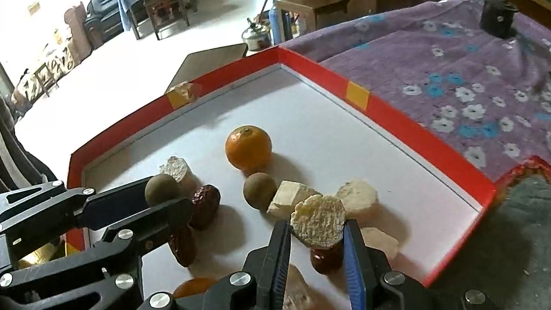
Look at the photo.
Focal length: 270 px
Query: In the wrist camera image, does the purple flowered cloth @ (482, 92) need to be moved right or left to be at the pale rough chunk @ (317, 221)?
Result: left
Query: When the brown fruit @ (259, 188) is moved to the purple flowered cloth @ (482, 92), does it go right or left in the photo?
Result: right
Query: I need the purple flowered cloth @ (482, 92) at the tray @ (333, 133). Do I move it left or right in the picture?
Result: left
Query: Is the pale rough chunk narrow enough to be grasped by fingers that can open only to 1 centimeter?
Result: no
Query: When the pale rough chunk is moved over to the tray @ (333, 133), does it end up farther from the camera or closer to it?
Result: farther
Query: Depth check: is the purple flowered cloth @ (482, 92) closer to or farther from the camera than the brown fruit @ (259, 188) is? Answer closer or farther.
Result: farther
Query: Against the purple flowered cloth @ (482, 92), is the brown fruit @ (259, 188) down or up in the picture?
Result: down
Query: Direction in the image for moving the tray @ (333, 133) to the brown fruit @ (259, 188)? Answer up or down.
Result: down
